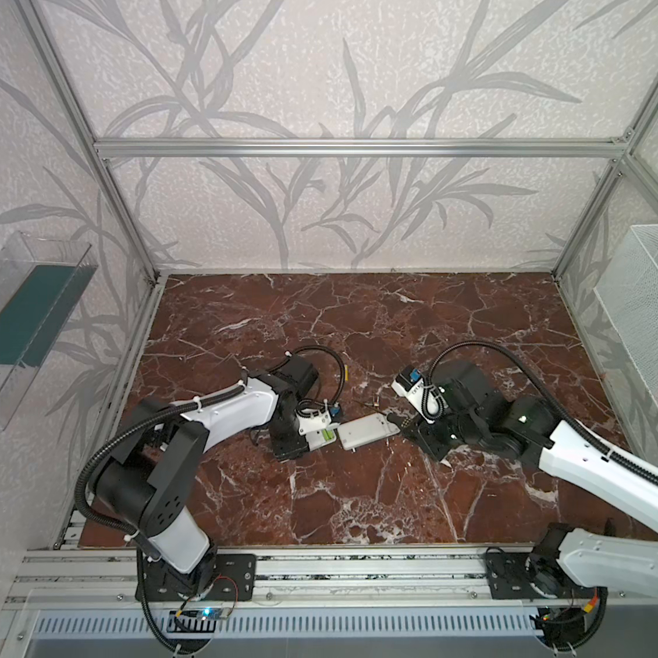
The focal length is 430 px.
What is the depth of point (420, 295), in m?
1.202
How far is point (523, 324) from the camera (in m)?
1.138
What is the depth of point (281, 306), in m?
1.177
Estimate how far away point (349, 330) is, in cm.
112.0
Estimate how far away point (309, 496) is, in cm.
85.3
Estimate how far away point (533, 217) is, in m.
1.161
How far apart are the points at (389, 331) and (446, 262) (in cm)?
31.6
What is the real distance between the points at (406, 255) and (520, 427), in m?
0.783
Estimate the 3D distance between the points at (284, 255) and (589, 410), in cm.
87.2
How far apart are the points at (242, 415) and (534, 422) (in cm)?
38.4
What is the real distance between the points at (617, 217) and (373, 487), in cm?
87.0
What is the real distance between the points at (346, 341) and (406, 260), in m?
0.339
